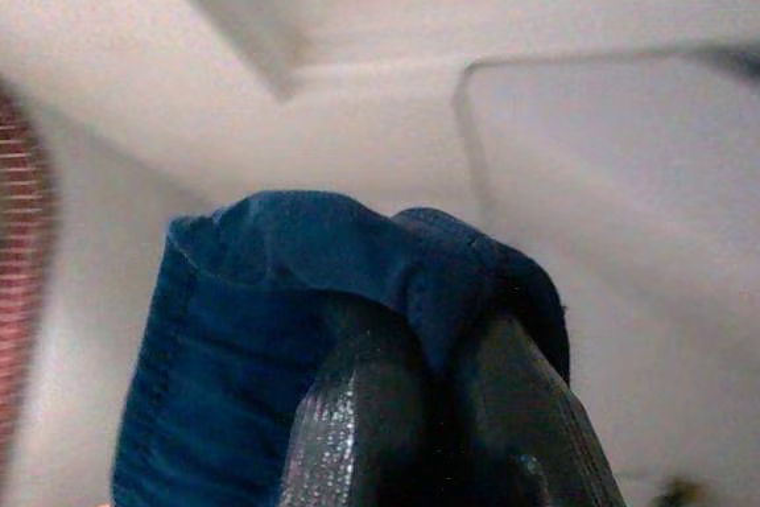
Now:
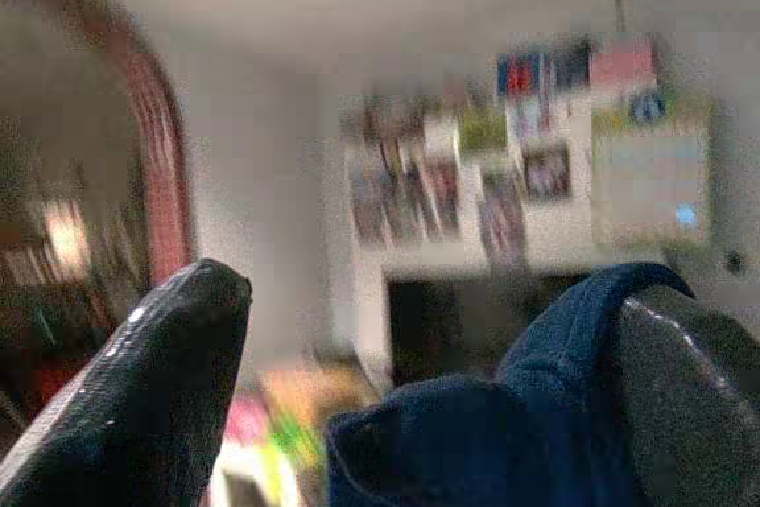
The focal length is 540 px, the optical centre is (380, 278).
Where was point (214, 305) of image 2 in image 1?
on the gripper
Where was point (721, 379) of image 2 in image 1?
on the gripper
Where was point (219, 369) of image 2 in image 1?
on the gripper
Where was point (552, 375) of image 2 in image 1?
on the gripper
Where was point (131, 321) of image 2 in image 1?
on the gripper
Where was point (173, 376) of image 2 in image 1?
on the gripper
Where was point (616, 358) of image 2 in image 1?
on the gripper
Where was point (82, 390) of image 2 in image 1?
on the gripper
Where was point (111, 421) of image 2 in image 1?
on the gripper
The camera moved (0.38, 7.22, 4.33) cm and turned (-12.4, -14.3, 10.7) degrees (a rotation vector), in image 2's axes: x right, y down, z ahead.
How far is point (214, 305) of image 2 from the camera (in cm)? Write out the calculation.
In image 1: it moves with the camera, so can't triangulate
Estimated depth: about 8.2 cm
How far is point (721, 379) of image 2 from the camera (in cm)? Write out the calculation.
In image 1: it moves with the camera, so can't triangulate
Estimated depth: about 6.8 cm
